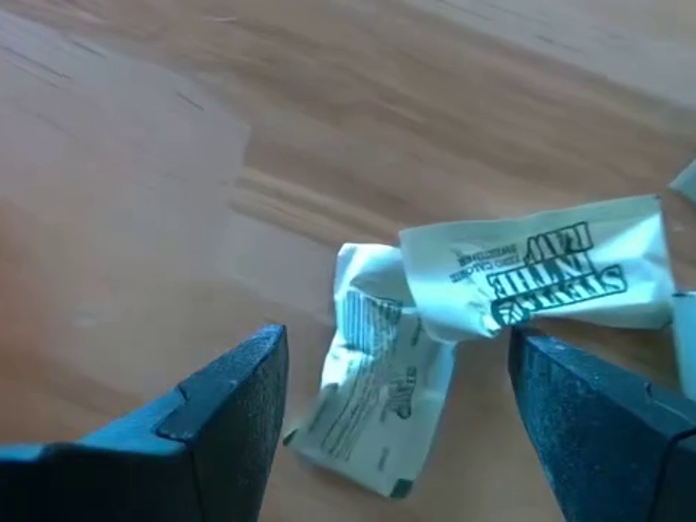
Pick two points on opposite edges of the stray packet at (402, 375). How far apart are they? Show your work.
Actual span ≈ 3.0 cm
Opposite edges: (328, 353), (447, 388)
Span in pixels = sqrt((447 - 328)^2 + (388 - 353)^2) = 124 px
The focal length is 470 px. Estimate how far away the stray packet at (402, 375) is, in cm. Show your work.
Depth = focal length * actual span / span in pixels = 470 * 3.0 / 124 = 11.4 cm
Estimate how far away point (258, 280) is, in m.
0.12
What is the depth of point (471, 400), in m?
0.12
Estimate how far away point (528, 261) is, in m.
0.11
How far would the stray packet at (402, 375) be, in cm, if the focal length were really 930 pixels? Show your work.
Depth = focal length * actual span / span in pixels = 930 * 3.0 / 124 = 22.5 cm
